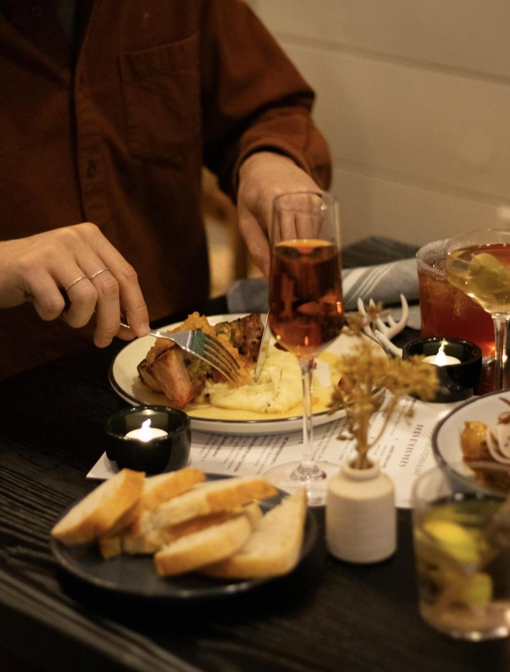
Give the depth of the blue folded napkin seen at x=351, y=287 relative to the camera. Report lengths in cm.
143.9 centimeters

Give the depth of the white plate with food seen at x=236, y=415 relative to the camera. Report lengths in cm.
118.5 centimeters

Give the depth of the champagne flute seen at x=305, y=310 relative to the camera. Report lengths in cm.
103.9 centimeters

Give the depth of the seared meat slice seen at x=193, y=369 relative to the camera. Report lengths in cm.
123.6 centimeters

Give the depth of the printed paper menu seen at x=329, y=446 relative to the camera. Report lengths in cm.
115.7 centimeters

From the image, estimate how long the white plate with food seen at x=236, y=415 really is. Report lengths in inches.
9.7 inches

